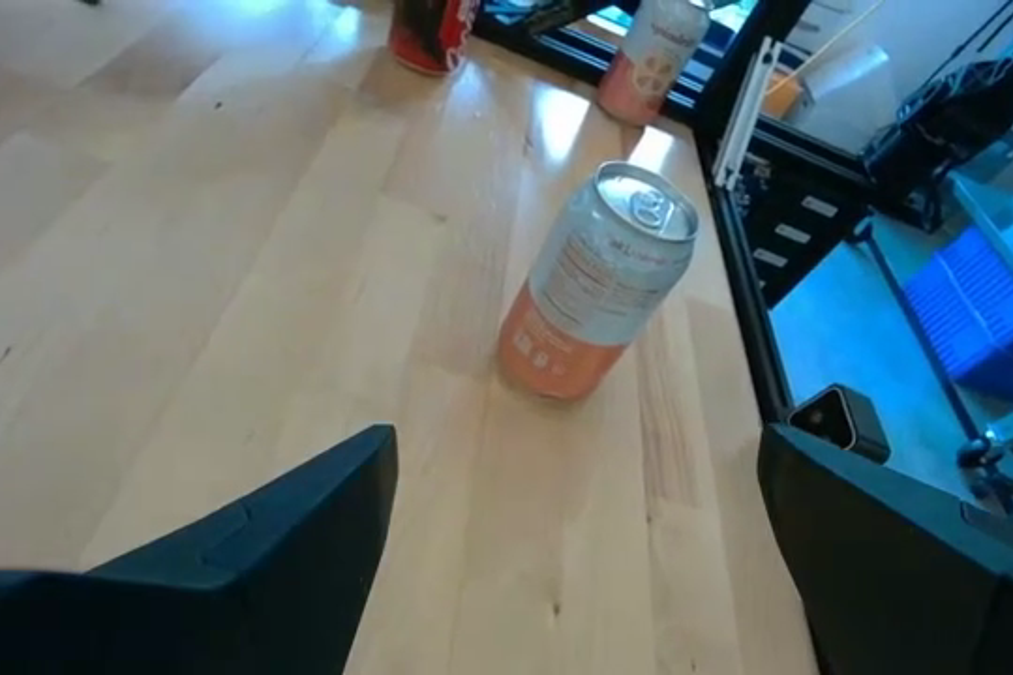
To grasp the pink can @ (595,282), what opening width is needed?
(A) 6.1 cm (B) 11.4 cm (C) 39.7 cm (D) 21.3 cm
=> (A) 6.1 cm
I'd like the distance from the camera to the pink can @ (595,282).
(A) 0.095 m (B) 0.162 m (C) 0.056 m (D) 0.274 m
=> (D) 0.274 m
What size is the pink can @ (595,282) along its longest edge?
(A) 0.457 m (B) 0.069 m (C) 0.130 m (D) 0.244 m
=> (C) 0.130 m
